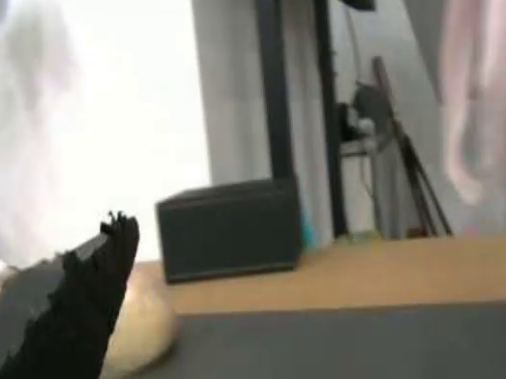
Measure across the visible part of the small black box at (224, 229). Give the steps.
Real size ≈ 21.2 cm
Edges: (160, 237), (300, 221)
Size in the image = sqrt((300 - 160)^2 + (237 - 221)^2) = 141 px
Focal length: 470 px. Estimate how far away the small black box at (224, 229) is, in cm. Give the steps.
Depth = focal length * real size / size in the image = 470 * 21.2 / 141 = 70.7 cm
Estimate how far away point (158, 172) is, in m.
0.872
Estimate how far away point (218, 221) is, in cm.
69.8
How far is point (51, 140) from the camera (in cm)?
92.1
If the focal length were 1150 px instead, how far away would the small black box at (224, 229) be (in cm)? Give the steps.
Depth = focal length * real size / size in the image = 1150 * 21.2 / 141 = 172.9 cm
